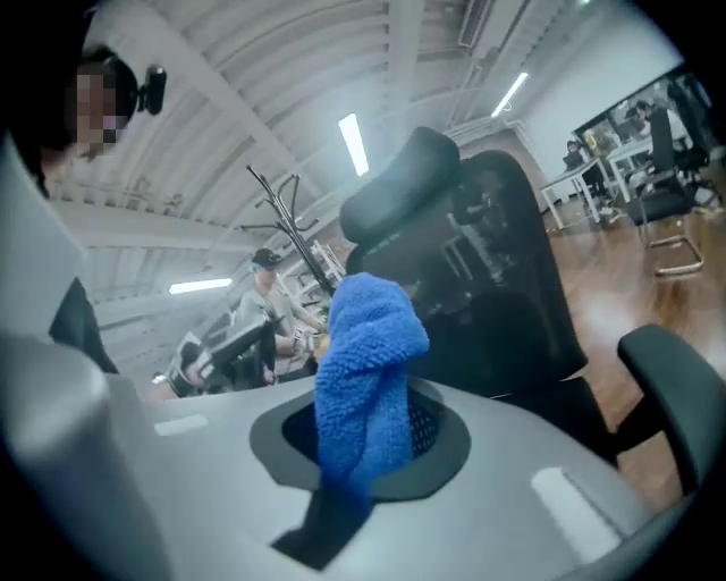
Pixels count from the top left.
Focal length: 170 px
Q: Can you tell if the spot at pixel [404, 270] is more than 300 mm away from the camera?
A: yes
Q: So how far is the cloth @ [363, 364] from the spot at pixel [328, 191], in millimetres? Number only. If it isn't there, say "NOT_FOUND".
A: 3013
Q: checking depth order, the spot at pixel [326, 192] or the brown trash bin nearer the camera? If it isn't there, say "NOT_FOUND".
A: NOT_FOUND
